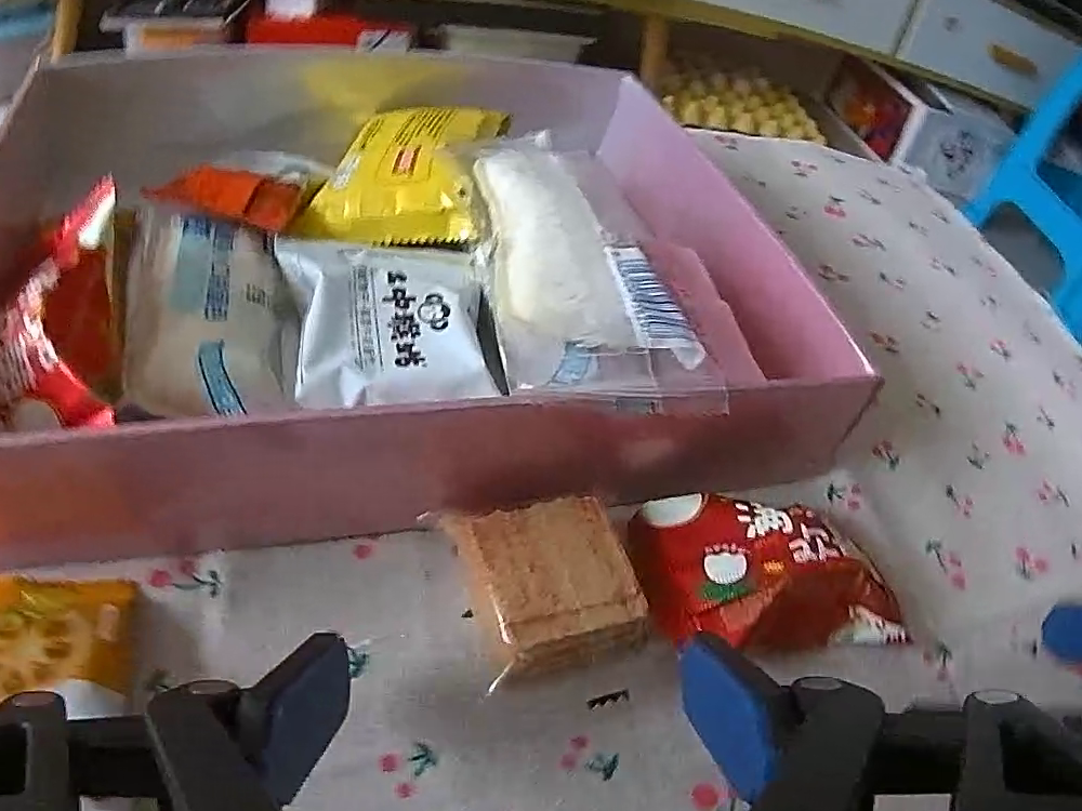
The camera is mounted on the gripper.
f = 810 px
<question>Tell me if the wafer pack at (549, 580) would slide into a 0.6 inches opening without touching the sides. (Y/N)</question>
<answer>N</answer>
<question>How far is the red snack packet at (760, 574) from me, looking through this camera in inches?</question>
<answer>~7.4 inches</answer>
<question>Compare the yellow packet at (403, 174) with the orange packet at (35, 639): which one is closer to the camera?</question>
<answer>The orange packet</answer>
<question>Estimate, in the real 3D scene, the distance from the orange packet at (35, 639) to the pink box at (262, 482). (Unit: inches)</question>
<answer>~2.4 inches</answer>
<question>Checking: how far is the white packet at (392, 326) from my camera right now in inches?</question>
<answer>~8.5 inches</answer>
